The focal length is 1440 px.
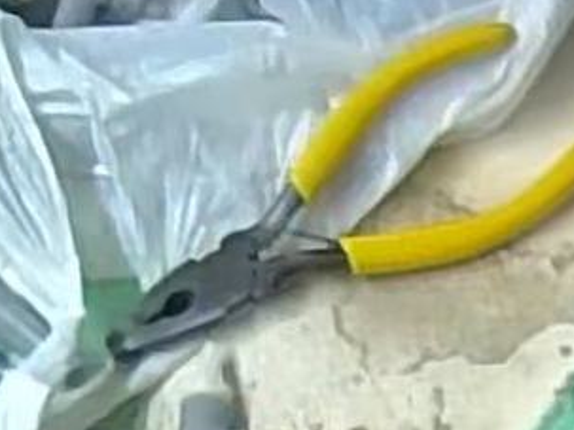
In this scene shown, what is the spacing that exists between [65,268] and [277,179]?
0.170 feet

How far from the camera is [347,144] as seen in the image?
326 millimetres

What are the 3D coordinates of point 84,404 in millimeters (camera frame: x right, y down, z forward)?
(-41, 39, 299)

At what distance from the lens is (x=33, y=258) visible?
0.312 meters

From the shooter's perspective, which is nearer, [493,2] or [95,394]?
[95,394]

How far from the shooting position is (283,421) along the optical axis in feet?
0.988

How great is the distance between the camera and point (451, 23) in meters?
0.332

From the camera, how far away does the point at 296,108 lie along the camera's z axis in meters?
0.327

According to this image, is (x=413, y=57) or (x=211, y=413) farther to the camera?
(x=413, y=57)

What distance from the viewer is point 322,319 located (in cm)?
31.6

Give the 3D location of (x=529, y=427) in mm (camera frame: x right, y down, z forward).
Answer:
(49, 43, 294)

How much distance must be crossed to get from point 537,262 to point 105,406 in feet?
0.323

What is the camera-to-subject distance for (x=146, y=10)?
14.67 inches

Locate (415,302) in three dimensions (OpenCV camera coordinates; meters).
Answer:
(0.028, 0.019, 0.316)

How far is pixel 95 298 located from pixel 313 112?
2.54 inches

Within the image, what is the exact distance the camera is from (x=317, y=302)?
0.319 metres

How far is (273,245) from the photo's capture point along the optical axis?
1.032ft

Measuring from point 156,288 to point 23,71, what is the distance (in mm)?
60

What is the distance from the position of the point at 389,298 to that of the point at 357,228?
0.018 meters

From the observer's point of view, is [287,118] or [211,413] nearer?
[211,413]
